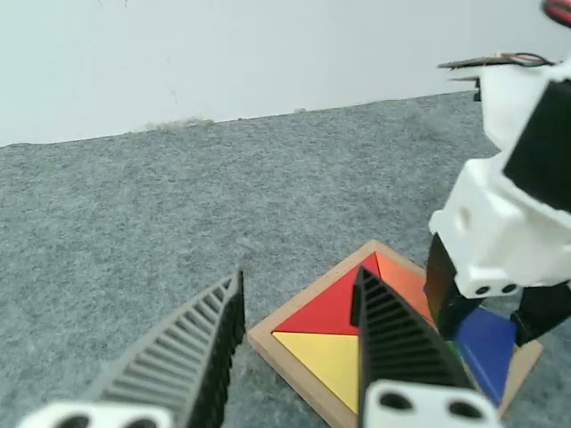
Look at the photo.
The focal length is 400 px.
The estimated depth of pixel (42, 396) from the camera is 204 mm.
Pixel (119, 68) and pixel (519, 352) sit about 386 mm from each other.
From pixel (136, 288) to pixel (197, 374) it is 189 mm.
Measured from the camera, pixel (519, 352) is 221 mm away.
